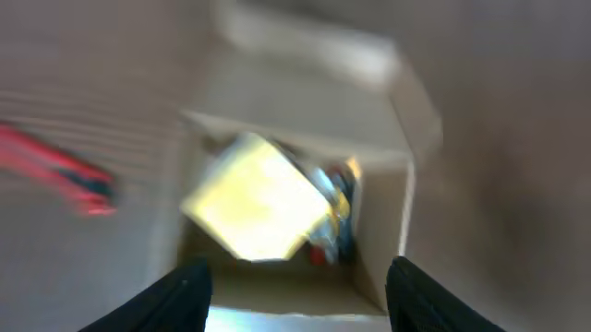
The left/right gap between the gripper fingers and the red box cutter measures 25.6 centimeters left.
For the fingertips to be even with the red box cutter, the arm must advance 18.7 centimeters.
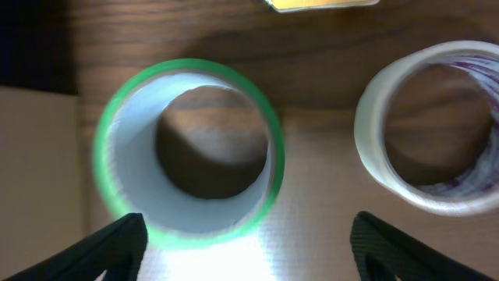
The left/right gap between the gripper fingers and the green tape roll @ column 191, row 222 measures 2.9 centimeters left.
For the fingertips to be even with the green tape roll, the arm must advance 3.1 centimeters.
